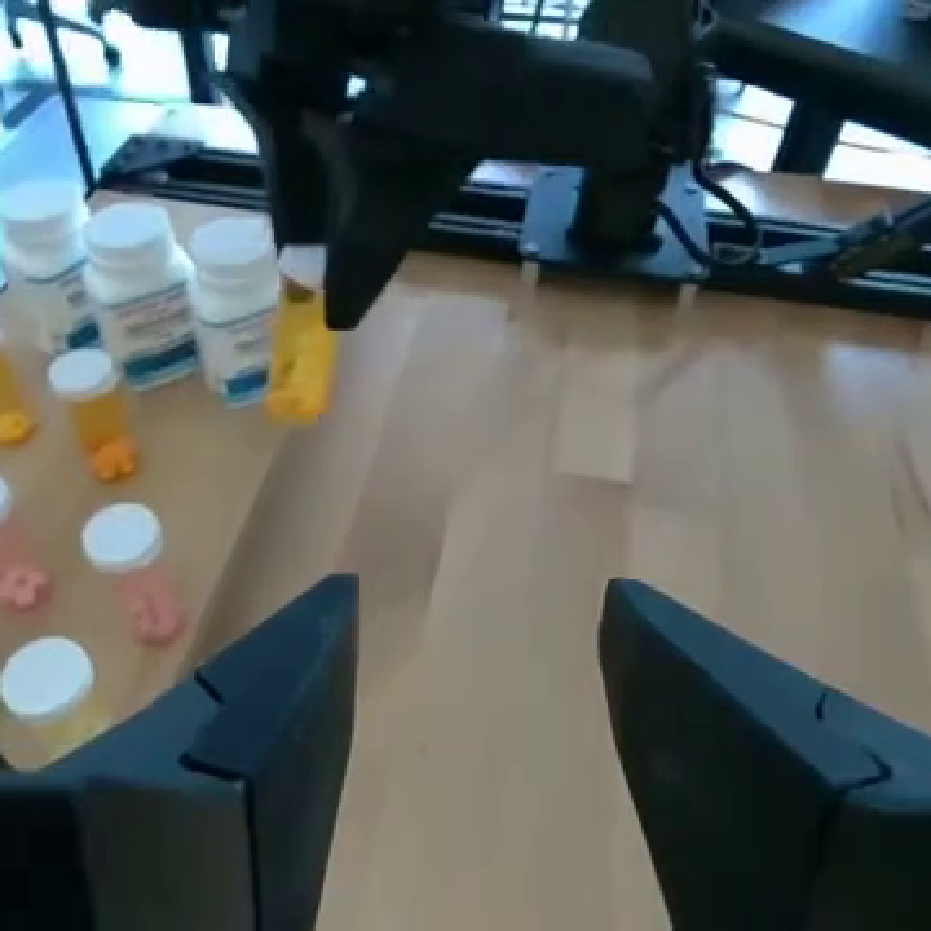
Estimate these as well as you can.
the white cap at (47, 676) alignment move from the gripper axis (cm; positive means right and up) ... (-12.4, -9.5)
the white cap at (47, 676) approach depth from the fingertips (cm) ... 12.9
